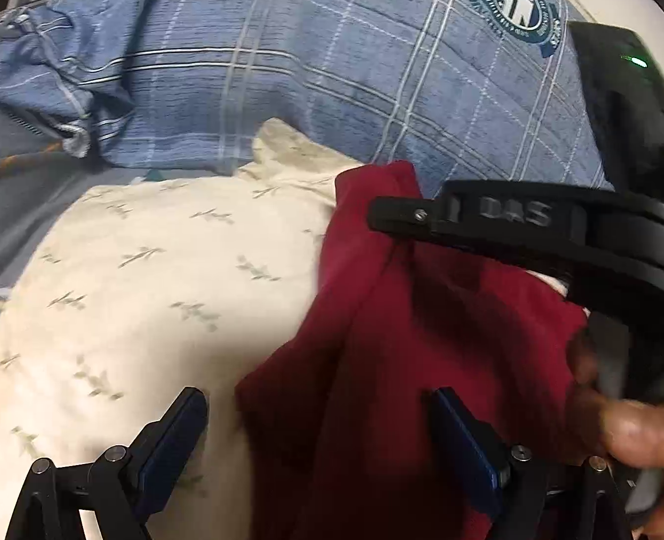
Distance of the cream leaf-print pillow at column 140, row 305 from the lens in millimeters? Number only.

127

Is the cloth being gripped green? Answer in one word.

Red.

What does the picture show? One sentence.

A black gripper is close to a bunched dark red cloth lying on cream leaf-print fabric, with blue plaid fabric behind and a hand at the right.

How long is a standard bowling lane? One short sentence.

A standard bowling lane is about 18 metres long from the foul line to the head pin.

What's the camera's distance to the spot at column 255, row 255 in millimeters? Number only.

177

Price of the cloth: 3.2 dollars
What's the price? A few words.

3.2 dollars.

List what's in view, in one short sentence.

There is a dark red cloth, a cream leaf-print fabric, blue plaid fabric, a black gripper and part of a hand.

